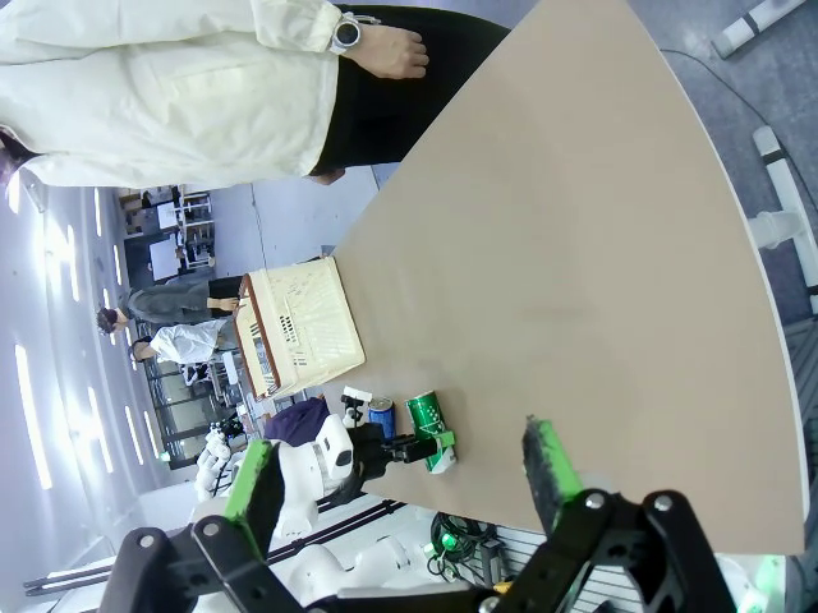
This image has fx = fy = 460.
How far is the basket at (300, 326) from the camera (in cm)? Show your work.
Real size: about 26.6 cm
Opposite edges: (276, 268), (314, 385)
Size in pixels = sqrt((314 - 276)^2 + (385 - 268)^2) = 123 px
Distance from the camera = focal length * real size / size in pixels = 460 * 26.6 / 123 = 99.5 cm
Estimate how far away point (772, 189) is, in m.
0.93
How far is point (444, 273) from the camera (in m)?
0.68
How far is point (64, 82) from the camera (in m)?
0.49
